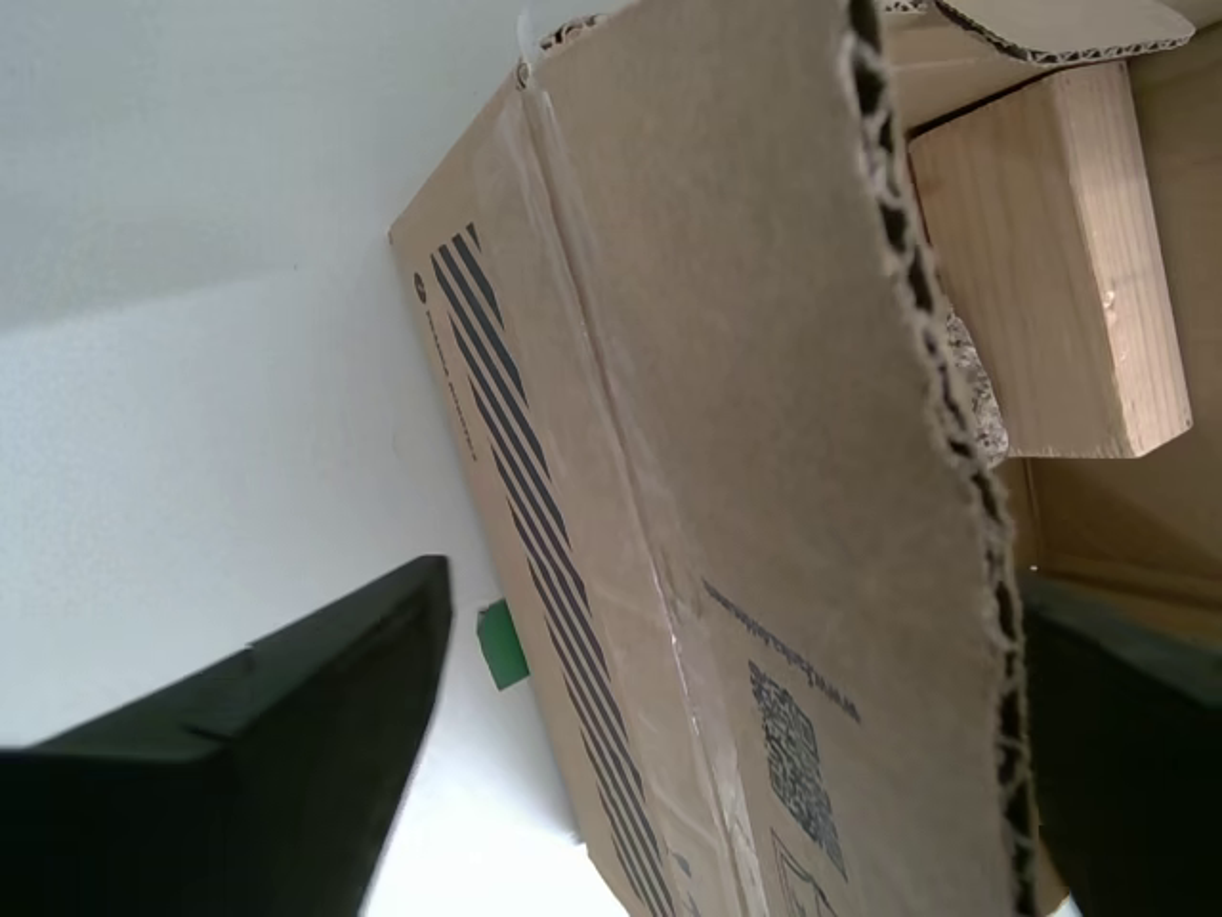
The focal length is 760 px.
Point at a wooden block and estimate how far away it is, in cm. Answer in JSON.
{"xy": [1033, 190], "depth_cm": 24.0}
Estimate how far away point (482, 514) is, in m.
0.213
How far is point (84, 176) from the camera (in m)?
0.168
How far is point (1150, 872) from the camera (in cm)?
7.0
